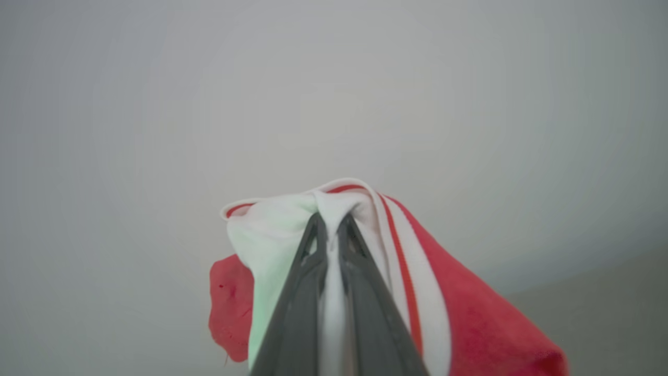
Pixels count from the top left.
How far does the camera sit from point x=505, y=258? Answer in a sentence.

Seen from the camera, point x=505, y=258 lies at a depth of 53.3 centimetres.

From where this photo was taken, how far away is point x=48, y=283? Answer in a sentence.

Looking through the camera, point x=48, y=283 is about 46.4 centimetres away.

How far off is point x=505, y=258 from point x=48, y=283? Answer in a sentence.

The actual distance between point x=48, y=283 and point x=505, y=258 is close to 92.2 centimetres.

